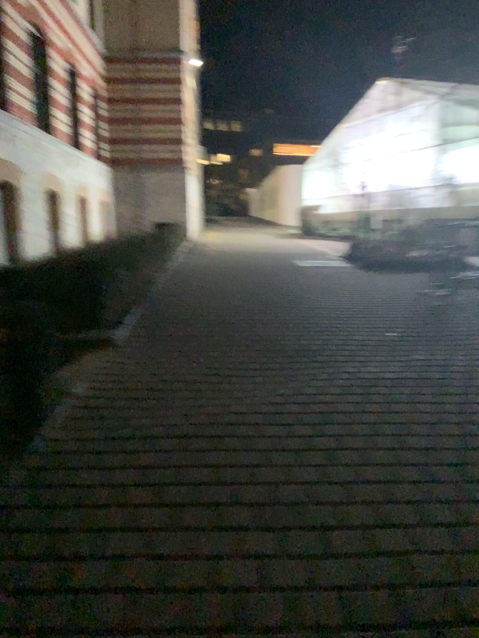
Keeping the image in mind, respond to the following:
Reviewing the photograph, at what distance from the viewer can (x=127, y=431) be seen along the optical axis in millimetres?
3516

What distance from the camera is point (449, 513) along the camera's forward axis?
2.60m

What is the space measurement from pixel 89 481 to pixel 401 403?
2359 mm

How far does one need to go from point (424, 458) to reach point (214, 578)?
158 centimetres

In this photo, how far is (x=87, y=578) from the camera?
6.92 feet

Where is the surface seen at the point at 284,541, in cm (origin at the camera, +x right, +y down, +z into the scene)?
(20, 102, 237)

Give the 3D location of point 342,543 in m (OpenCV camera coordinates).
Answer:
(0.46, 1.02, 2.35)

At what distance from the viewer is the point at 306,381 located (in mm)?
4551

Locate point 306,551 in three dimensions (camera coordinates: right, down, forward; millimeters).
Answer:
(296, 1035, 2301)

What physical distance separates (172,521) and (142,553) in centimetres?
26

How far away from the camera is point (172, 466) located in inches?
119

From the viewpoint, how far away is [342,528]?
8.07ft

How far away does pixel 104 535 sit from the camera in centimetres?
238

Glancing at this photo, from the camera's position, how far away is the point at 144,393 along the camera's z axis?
13.9 feet

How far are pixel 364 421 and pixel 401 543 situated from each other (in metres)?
1.37

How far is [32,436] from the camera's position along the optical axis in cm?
338
